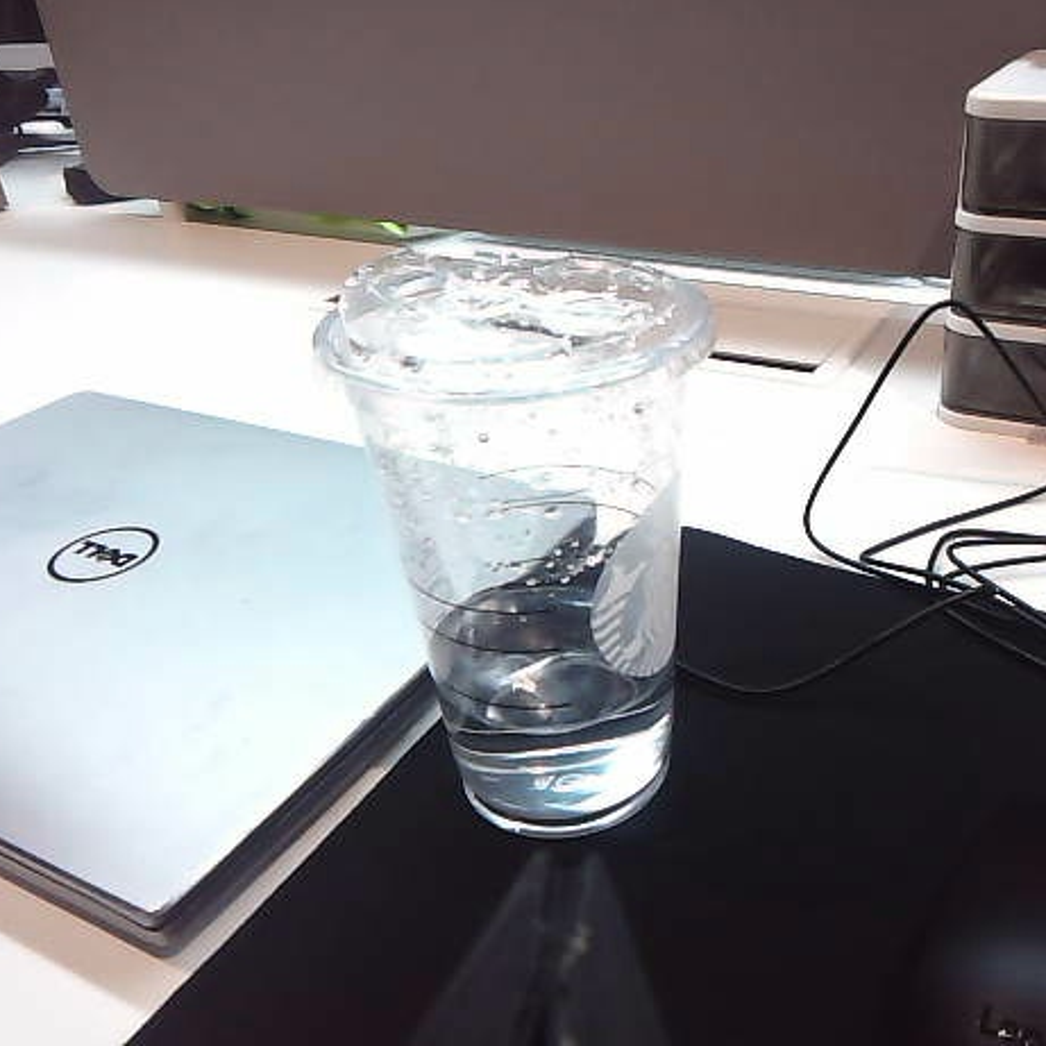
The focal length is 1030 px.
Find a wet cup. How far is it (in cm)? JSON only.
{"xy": [513, 386], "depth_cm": 21.5}
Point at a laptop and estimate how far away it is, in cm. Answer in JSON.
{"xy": [178, 643], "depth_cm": 35.3}
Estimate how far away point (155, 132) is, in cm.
92.9
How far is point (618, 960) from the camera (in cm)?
25.5
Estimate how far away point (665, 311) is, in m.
0.241
